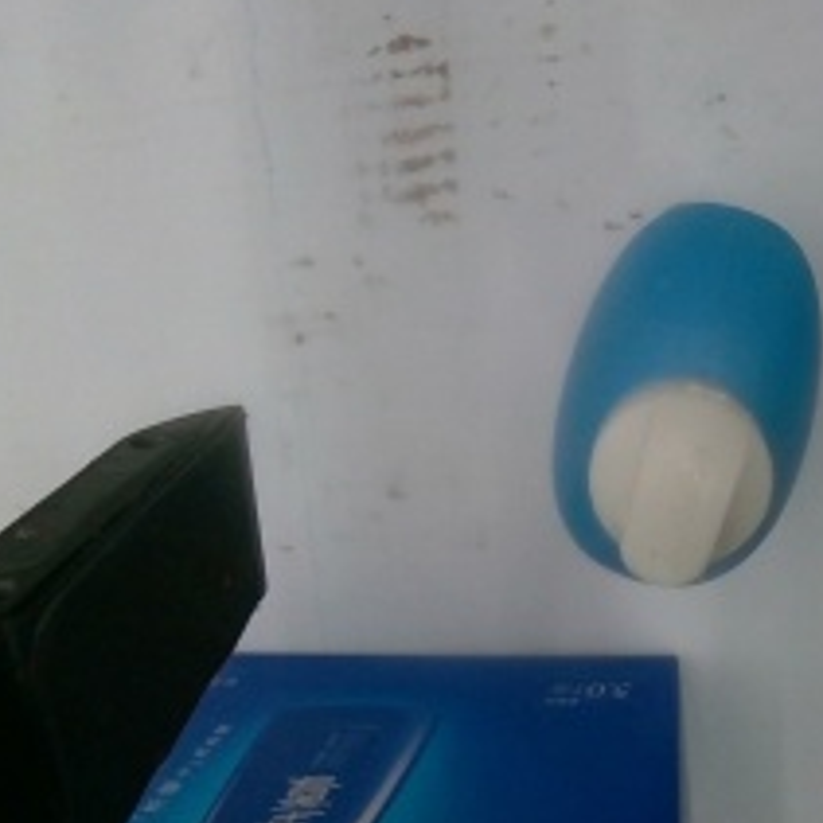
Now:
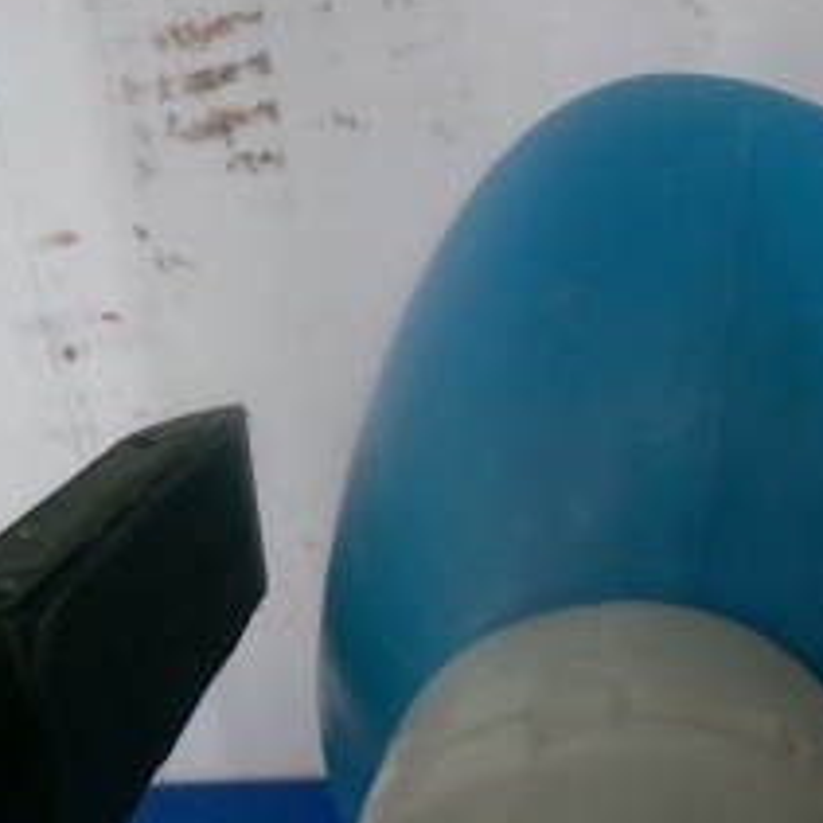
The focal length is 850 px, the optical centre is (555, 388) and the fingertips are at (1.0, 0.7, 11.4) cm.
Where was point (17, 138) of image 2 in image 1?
[284, 197]
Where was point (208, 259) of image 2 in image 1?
[401, 280]
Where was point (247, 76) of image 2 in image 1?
[439, 163]
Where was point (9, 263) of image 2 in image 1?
[267, 277]
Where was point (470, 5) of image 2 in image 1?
[586, 126]
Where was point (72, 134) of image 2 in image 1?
[319, 195]
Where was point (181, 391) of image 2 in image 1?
[373, 370]
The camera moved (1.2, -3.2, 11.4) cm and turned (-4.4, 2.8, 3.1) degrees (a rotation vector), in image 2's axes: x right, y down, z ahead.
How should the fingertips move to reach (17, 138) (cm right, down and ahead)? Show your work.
Same point in image 1: (284, 197)
Lens distortion: small
Without the rotation = (284, 197) rotated by (4.4, -2.8, -3.1) degrees = (219, 140)
Shift in x = 219 - 17 = 202 px
Pixels from centre = 219 - 555 = -336 px
Depth = (focal length × move right - pixels from centre × move ahead) / shift = (850 × 1.2 - (-336) × 11.4) / 202 = (1020 - (-3830.4)) / 202 = 4850.4 / 202 = 24.0 cm
Right of the camera ≈ -15.4 cm
Down from the camera ≈ -7.1 cm
From the fingertips = (right, down, depth) - fingertips = (-15.4, -7.1, 24.0) - (1.0, 0.7, 11.4) = (-16.4, -7.8, 12.6) cm
If I closed now, would that point be between the fingertips? no
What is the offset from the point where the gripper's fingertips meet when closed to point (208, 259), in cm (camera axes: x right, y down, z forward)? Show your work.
Same point in image 1: (401, 280)
Lens distortion: small
Without the rotation = (401, 280) rotated by (4.4, -2.8, -3.1) degrees = (348, 221)
Shift in x = 348 - 208 = 140 px
Pixels from centre = 348 - 555 = -207 px
Depth = (focal length × move right - pixels from centre × move ahead) / shift = (850 × 1.2 - (-207) × 11.4) / 140 = (1020 - (-2359.8)) / 140 = 3379.8 / 140 = 24.1 cm
Right of the camera = (x - centre x) × depth / focal length = (208 - 555) × 24.1 / 850 = -9.8 cm
Down from the camera = (y - centre y) × depth / focal length = (259 - 388) × 24.1 / 850 = -3.7 cm
From the fingertips = (right, down, depth) - fingertips = (-9.8, -3.7, 24.1) - (1.0, 0.7, 11.4) = (-10.8, -4.4, 12.7) cm
If I closed now, would that point be between the fingertips? no
